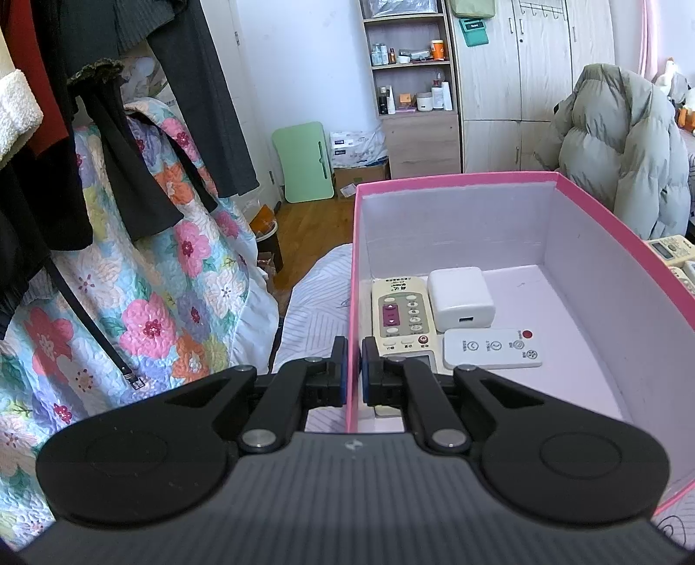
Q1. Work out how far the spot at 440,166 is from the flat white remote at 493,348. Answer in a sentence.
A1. The vector from the spot at 440,166 to the flat white remote at 493,348 has a length of 1.790m.

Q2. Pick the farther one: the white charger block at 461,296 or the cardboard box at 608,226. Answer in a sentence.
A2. Of the two, the white charger block at 461,296 and the cardboard box at 608,226, the farther is the white charger block.

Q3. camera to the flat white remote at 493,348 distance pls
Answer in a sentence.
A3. The estimated depth of the flat white remote at 493,348 from the camera is 0.230m.

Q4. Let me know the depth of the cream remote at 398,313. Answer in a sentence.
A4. The camera depth at the cream remote at 398,313 is 0.268m.

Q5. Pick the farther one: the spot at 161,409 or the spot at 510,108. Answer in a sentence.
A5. Seen from the camera, of the spot at 161,409 and the spot at 510,108 the further one is the spot at 510,108.

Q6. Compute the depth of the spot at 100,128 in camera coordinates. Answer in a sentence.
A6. Relative to the camera, the spot at 100,128 sits at a depth of 0.550m.

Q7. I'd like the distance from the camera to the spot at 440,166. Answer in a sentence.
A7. The distance from the camera to the spot at 440,166 is 1.833m.

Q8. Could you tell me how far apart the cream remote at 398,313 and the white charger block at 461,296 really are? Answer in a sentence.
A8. The estimated distance from the white charger block at 461,296 to the cream remote at 398,313 is 0.055m.

